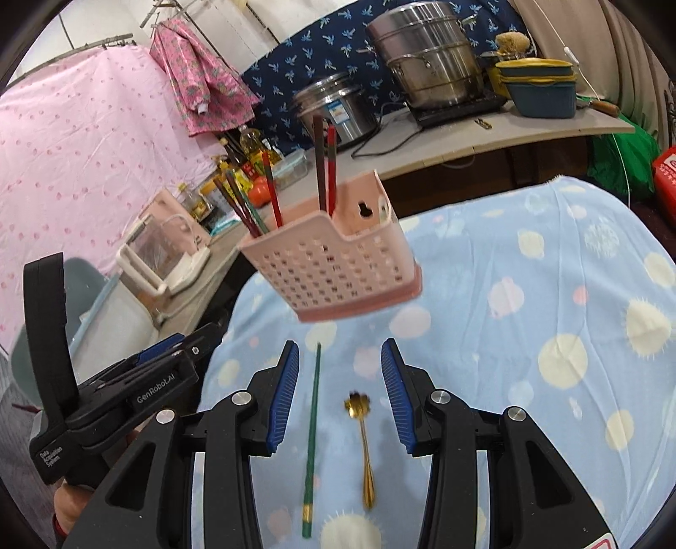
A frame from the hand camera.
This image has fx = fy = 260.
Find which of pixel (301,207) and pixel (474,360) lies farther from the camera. Pixel (301,207)
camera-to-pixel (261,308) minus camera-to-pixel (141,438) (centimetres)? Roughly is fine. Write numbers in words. Thirty-nine centimetres
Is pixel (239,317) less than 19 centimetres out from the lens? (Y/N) N
